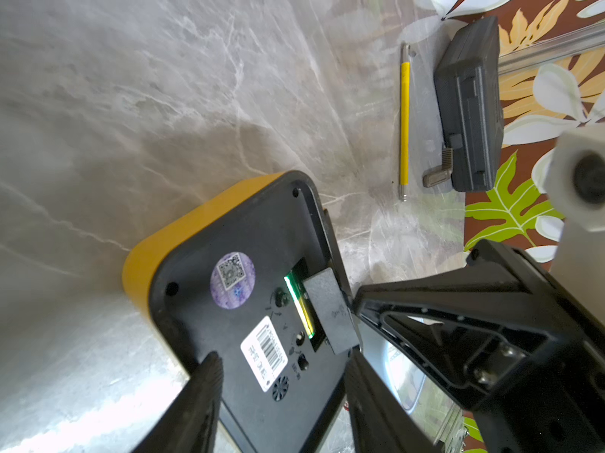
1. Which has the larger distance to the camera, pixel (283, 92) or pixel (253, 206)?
Pixel (283, 92)
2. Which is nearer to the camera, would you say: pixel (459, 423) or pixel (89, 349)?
Pixel (89, 349)
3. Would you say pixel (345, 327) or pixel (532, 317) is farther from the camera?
Pixel (345, 327)
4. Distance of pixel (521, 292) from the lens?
About 13.1 centimeters
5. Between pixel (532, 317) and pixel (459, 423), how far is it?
About 71.2 centimeters
